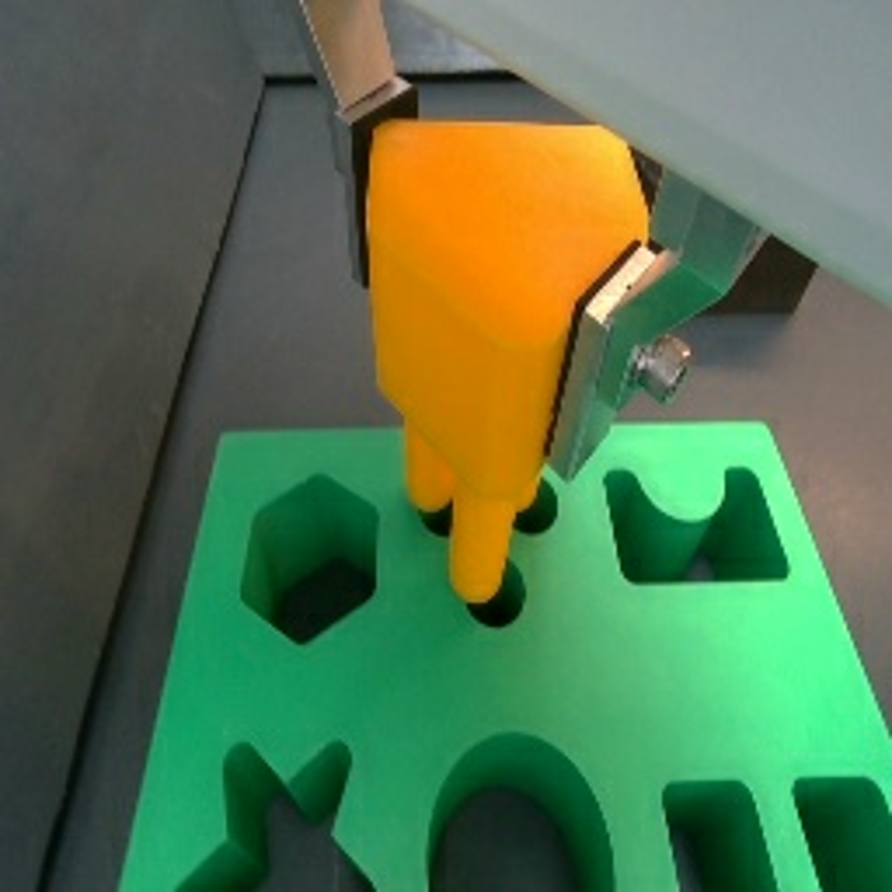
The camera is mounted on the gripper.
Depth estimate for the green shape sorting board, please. around 0.178m
